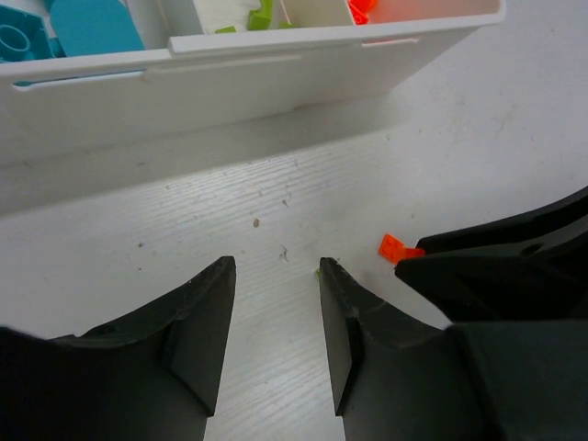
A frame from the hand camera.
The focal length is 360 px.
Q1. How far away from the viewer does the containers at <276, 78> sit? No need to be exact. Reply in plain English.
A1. Close to 20 cm.

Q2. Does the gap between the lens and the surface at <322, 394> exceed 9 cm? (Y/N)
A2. Y

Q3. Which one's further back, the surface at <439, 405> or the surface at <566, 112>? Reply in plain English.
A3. It would be the surface at <566, 112>.

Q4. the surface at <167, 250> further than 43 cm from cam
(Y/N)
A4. N

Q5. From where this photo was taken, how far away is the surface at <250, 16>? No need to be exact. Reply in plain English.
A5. It's about 25 cm away.

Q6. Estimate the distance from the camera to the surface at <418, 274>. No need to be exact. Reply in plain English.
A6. I'd estimate 20 cm.

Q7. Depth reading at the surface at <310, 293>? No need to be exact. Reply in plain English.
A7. It's about 24 cm away.

